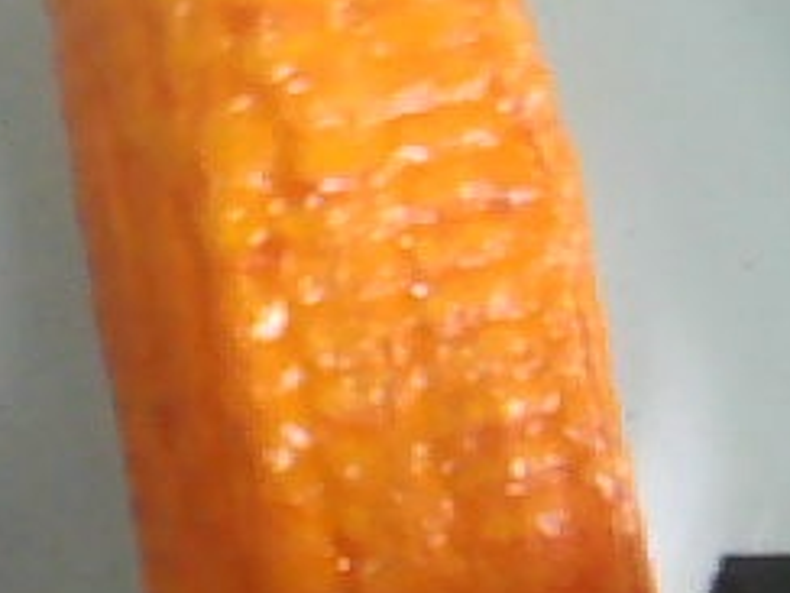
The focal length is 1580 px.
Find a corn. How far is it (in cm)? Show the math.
Location: (396, 578)
Edge pixels: (118, 402), (600, 320)
Size in pixels = sqrt((600 - 118)^2 + (402 - 320)^2) = 489 px
Actual size: about 3.6 cm
Depth = focal length * actual size / size in pixels = 1580 * 3.6 / 489 = 11.6 cm
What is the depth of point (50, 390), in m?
0.150
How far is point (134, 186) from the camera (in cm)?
11.3
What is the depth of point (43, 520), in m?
0.150
